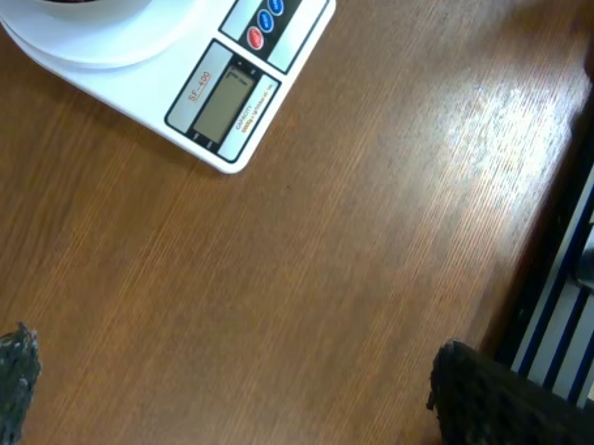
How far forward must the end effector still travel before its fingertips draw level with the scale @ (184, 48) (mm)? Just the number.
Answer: 230
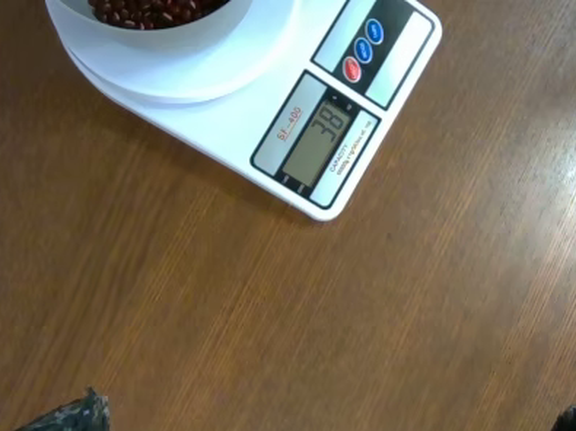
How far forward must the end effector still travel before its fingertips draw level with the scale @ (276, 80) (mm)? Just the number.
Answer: 230
